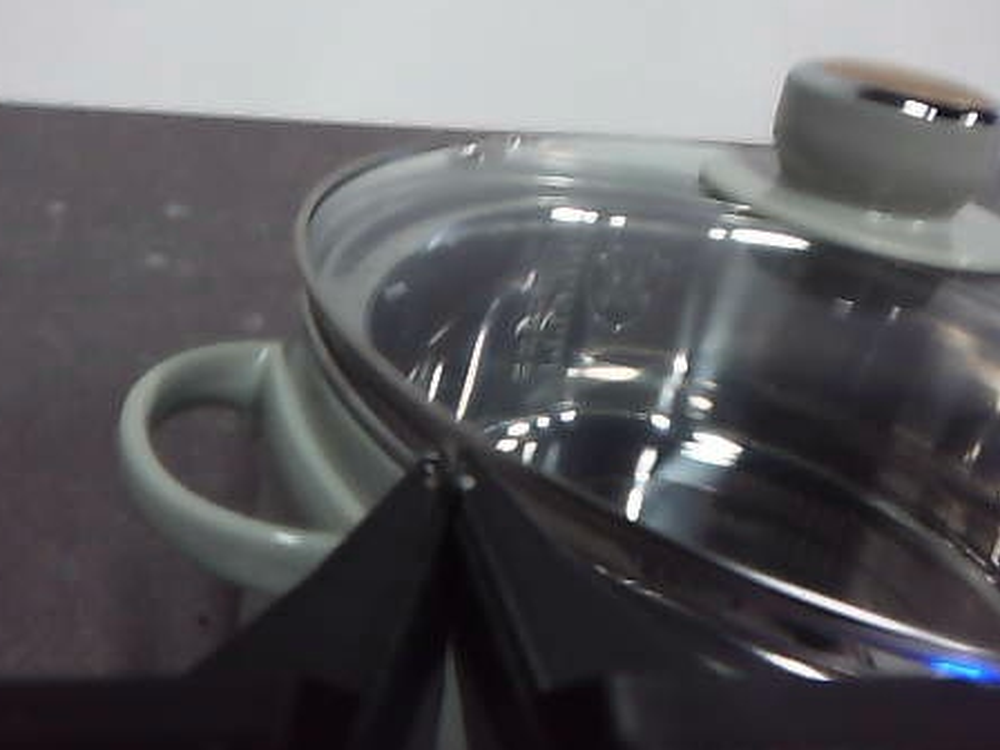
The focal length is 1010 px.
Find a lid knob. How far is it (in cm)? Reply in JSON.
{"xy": [869, 132], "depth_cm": 20.8}
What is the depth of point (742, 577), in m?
0.149
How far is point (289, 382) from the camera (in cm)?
21.4
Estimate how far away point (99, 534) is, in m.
0.340
